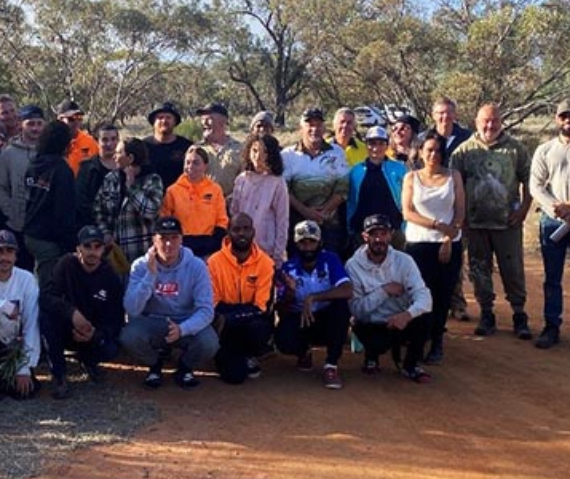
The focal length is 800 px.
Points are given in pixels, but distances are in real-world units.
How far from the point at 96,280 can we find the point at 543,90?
14420 millimetres

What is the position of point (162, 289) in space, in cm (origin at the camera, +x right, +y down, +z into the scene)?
(-86, 35, 556)

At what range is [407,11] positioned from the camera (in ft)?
65.8

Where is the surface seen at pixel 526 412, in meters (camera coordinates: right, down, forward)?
(1.52, 1.09, 5.39)

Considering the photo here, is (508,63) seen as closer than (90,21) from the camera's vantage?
Yes

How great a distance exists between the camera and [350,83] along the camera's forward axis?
22.4 m

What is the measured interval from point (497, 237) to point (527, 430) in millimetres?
2274

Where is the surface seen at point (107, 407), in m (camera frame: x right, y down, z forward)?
(-1.14, 1.08, 5.17)

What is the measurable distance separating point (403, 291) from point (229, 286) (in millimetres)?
1255

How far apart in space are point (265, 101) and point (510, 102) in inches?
732

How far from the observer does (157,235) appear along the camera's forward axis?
540 cm

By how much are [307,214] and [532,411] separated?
6.98 ft

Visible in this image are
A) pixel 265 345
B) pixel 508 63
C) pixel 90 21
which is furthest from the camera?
pixel 90 21

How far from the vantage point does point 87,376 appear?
5.76m

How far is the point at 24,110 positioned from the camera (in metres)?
6.25

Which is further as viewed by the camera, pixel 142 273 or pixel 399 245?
pixel 399 245

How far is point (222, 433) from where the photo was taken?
4894 millimetres

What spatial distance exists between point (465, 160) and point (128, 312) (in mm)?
3159

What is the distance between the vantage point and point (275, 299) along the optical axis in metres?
6.01

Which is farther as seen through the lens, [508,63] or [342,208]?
[508,63]

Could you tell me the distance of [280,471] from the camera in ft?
14.5

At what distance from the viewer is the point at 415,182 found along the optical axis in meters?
6.34

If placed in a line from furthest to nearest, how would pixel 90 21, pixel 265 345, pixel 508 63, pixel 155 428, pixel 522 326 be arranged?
pixel 90 21 > pixel 508 63 > pixel 522 326 > pixel 265 345 > pixel 155 428
